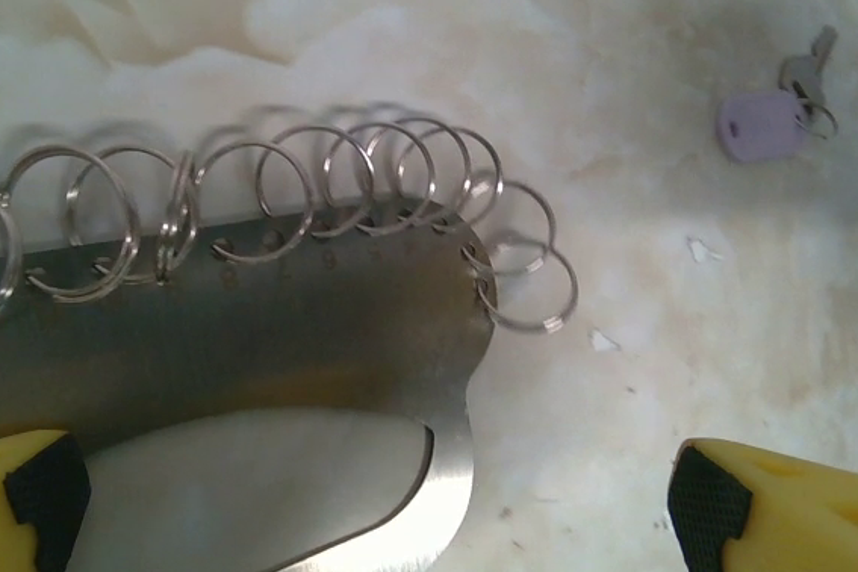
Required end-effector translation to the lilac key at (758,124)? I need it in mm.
Right: 130 millimetres, up: 22 millimetres, forward: 129 millimetres

